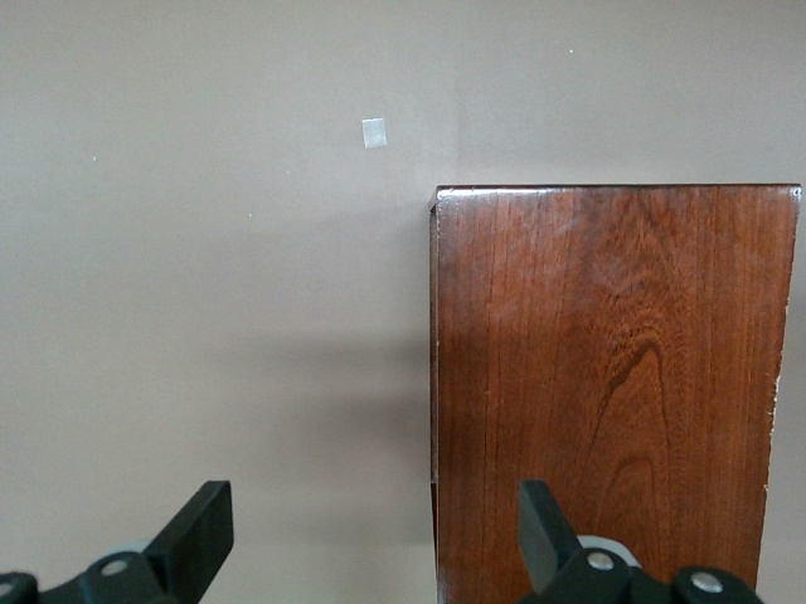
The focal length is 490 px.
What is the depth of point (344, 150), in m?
0.536
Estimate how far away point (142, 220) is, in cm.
54.9
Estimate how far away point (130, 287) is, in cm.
56.1
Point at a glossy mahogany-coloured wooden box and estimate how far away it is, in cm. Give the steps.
Location: (608, 317)
Opposite edges: (433, 395), (775, 393)
Size in pixels = √((775 - 433)² + (395 - 393)²) = 342 px
True size ≈ 25.7 cm
Depth = focal length × true size / size in pixels = 490 × 25.7 / 342 = 36.8 cm
